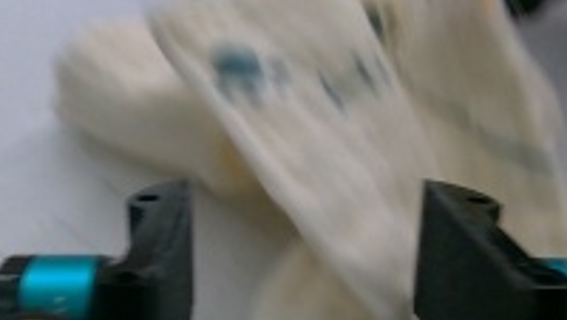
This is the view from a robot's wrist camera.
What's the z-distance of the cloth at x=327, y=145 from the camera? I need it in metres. 0.120 m
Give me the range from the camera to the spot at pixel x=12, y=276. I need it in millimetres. 75 mm
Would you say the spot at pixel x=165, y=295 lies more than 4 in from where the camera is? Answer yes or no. No
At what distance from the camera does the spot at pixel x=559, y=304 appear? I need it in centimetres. 7.1 cm
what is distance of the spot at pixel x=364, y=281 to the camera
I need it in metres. 0.103 m
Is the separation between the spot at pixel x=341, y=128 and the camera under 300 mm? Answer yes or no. Yes
